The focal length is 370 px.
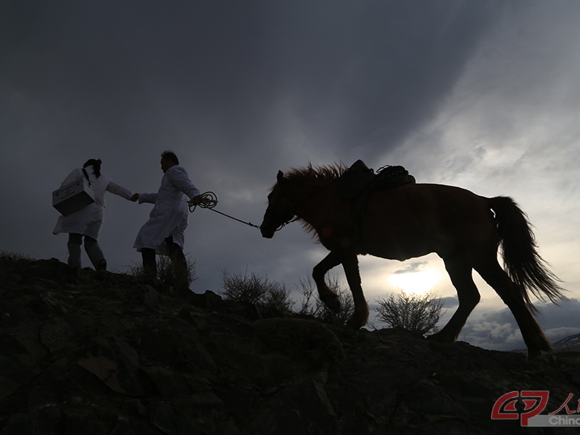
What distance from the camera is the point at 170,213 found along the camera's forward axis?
6.76 m

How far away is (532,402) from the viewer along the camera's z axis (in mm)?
2658

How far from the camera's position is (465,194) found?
14.4 ft

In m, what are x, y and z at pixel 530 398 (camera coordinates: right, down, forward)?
(1.80, 1.35, 2.71)

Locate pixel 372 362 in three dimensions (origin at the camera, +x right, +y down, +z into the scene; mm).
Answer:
(668, 1174, 2968)

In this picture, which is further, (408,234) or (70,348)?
(408,234)

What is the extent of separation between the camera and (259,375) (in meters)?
2.58

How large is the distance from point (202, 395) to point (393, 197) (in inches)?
122

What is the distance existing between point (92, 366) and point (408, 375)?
2.18 metres

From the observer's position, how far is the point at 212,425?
6.89 feet

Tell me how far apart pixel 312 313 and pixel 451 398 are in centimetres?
297

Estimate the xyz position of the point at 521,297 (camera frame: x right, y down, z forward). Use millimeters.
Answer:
(2587, 891, 4063)

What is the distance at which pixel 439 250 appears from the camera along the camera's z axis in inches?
170

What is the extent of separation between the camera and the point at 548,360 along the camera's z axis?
371 centimetres

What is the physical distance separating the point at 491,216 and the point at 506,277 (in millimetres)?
746

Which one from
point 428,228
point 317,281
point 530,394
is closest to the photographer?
point 530,394

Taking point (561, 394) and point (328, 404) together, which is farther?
point (561, 394)

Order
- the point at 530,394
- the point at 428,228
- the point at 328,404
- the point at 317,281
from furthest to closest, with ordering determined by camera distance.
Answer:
the point at 317,281 → the point at 428,228 → the point at 530,394 → the point at 328,404

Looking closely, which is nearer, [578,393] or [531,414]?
[531,414]

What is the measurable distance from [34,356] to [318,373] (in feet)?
6.16

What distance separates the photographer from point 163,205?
6.84 meters

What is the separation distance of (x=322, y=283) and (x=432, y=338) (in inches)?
60.0

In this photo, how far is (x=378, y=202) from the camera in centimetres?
446
